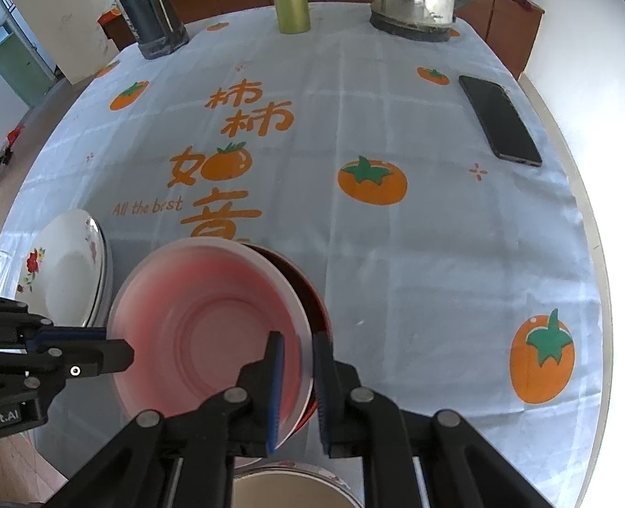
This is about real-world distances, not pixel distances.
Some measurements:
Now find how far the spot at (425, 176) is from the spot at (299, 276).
approx. 17.3 cm

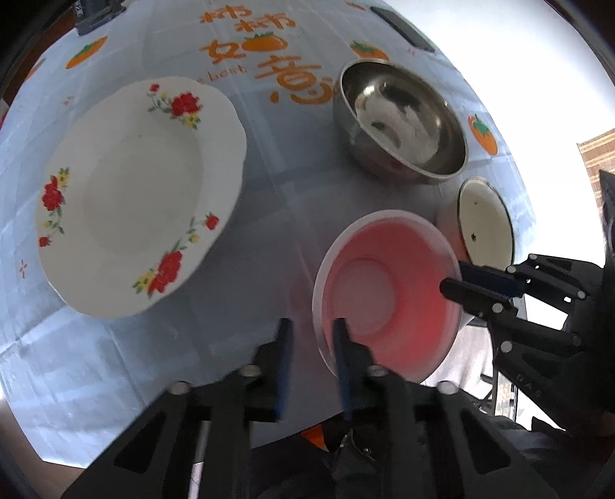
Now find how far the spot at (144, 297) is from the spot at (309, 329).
approx. 11.5 cm

